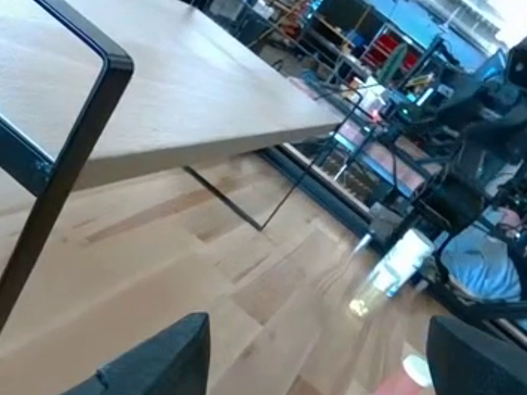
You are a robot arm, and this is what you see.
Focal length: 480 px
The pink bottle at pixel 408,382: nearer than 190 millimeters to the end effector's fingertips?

no

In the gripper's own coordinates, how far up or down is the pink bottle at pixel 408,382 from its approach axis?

down 162 millimeters

